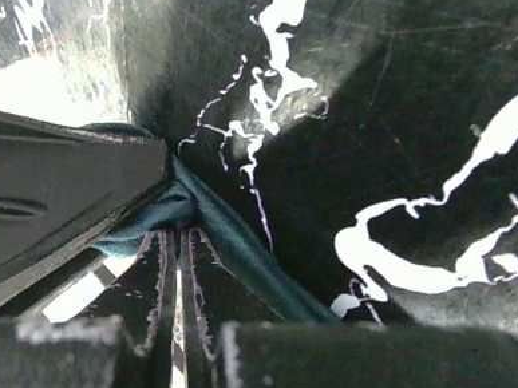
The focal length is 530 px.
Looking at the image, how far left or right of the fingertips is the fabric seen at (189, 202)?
right: 3 millimetres
